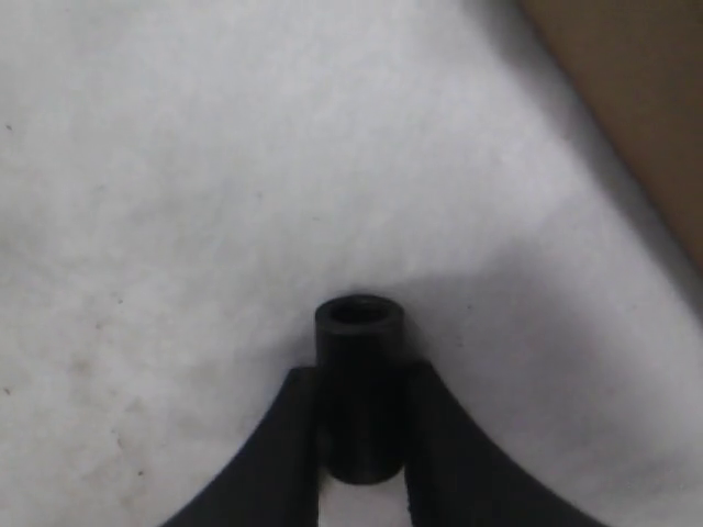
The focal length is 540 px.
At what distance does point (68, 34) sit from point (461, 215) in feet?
0.237

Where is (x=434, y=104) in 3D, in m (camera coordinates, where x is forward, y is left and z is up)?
(0.095, -0.014, 0.024)

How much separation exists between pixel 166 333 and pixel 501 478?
0.065m

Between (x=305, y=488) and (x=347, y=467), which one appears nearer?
(x=305, y=488)

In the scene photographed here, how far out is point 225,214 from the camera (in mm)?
99

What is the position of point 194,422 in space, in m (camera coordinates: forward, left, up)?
(0.111, 0.033, -0.037)

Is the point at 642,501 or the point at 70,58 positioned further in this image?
the point at 642,501

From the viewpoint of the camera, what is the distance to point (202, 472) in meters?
0.115

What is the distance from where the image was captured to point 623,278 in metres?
0.101

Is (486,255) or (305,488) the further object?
(486,255)

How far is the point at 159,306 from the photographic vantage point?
10.5 cm

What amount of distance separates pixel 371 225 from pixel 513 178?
2.7 cm

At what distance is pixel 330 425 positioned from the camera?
10.1cm

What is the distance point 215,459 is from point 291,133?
0.231ft

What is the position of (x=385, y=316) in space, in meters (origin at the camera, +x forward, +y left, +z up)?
(0.101, -0.006, -0.014)

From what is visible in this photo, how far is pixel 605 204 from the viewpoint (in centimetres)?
10.0

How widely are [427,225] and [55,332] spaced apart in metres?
0.074

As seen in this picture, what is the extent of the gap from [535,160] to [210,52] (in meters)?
0.059

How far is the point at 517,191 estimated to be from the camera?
0.099 m

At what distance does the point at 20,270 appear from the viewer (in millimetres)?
100

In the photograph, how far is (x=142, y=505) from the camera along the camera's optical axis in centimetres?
11.8
